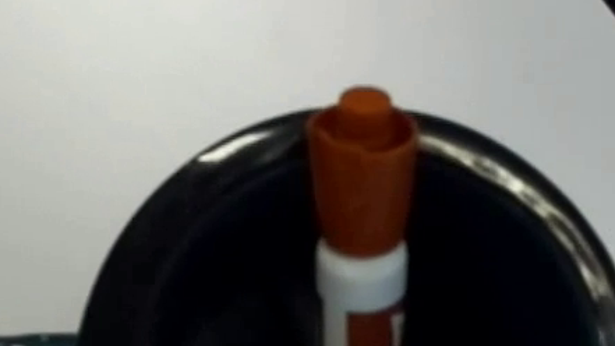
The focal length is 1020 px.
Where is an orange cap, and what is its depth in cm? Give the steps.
Location: (360, 131)
Opposite edges: (357, 88), (375, 253)
Size in pixels = √((375 − 357)² + (253 − 88)²) = 166 px
Actual size ≈ 3.0 cm
Distance = focal length × actual size ÷ size in pixels = 1020 × 3.0 ÷ 166 = 18.4 cm
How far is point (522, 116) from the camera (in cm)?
28.8
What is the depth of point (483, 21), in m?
0.291
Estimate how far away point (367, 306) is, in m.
0.189
